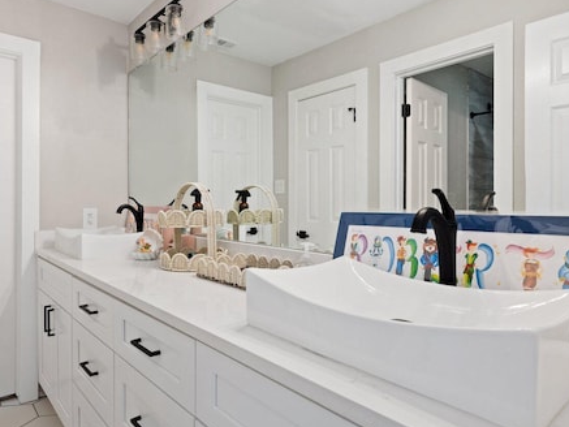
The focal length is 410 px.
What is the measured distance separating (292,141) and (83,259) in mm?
1120

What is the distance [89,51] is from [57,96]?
36 centimetres

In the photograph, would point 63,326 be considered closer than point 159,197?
Yes

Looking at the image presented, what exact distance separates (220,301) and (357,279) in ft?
1.27

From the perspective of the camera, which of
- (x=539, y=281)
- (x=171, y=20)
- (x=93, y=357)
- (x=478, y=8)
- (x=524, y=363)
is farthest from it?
(x=171, y=20)

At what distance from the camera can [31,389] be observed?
2282 mm

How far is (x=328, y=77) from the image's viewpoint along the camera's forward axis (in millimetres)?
1415

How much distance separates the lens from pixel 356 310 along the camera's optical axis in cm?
97

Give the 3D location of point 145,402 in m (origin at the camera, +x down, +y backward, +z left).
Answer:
(0.52, -1.11, 0.38)

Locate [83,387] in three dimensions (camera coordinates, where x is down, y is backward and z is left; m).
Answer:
(0.67, -1.55, 0.77)

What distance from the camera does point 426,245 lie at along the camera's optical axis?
1.04m

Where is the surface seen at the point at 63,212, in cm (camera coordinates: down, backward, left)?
(0, -239, 132)

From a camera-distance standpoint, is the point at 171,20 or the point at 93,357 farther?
the point at 171,20

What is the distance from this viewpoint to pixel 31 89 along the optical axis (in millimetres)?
2252

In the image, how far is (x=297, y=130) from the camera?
1.54 meters

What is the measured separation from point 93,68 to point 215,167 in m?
1.25

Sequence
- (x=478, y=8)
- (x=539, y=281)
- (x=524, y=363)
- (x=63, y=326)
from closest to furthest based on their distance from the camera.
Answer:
(x=524, y=363) → (x=539, y=281) → (x=478, y=8) → (x=63, y=326)

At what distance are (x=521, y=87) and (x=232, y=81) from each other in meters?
1.18

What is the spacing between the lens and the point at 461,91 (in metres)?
1.07

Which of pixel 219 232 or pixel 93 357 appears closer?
pixel 93 357

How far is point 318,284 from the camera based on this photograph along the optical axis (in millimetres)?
1014

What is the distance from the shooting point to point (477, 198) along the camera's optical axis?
1041 millimetres

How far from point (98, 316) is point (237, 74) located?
1124 mm
